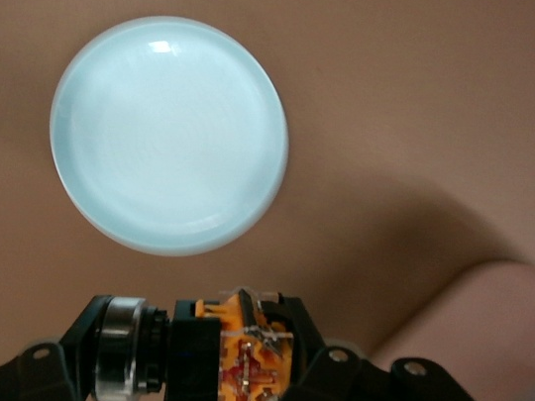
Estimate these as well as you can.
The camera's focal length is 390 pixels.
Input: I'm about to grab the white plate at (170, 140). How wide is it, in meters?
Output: Maybe 0.195 m.
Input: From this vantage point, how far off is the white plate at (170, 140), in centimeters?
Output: It's roughly 32.0 cm from the lens.
